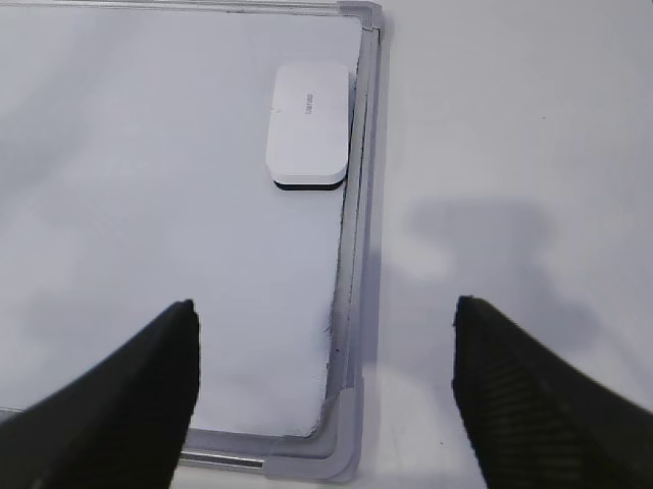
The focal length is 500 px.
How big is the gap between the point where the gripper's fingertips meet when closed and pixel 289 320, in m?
0.21

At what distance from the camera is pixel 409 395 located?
304 mm

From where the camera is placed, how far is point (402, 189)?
1.298ft

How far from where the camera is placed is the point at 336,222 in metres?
0.37

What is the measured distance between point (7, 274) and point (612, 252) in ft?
1.39

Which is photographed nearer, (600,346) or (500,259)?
(600,346)

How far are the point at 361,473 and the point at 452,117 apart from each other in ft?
0.98

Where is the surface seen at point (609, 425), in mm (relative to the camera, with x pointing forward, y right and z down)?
(70, 39, 28)

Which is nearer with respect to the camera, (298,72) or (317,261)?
(317,261)

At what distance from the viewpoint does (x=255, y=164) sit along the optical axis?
0.41 meters

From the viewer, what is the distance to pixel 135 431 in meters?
0.08

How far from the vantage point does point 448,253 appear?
1.186 ft

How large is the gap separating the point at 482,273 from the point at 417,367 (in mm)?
84

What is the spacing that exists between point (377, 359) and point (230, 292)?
0.11m

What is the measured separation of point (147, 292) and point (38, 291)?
0.07 m

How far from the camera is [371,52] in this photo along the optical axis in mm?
480

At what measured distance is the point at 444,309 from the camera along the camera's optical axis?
0.34m

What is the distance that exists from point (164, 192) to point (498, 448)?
13.51 inches

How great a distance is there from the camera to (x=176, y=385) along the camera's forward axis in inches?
4.05

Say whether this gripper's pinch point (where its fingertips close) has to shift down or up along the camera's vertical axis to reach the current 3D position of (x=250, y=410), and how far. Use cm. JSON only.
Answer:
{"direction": "down", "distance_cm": 8.0}

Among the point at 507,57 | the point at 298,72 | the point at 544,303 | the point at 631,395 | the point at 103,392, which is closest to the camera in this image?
the point at 103,392

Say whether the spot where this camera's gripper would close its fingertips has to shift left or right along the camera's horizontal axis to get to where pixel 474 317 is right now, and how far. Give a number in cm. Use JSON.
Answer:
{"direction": "right", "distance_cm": 3.2}

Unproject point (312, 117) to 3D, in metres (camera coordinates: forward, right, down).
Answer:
(0.398, -0.013, -0.086)

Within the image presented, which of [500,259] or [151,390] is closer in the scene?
[151,390]

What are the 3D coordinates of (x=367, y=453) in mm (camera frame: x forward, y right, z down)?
(285, 22, 129)

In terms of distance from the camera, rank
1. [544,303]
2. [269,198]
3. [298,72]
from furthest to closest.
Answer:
[298,72] → [269,198] → [544,303]

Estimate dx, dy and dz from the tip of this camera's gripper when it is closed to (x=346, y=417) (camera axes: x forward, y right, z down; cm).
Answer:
(16.1, 1.1, 8.2)
